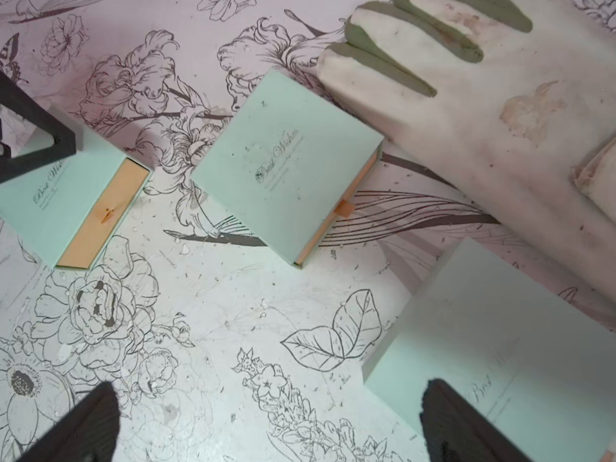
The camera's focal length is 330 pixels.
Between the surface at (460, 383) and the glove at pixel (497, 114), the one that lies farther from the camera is the glove at pixel (497, 114).
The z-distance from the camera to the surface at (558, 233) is 20.6cm.
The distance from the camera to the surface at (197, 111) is 26.4cm.
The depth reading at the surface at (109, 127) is 27.4cm.
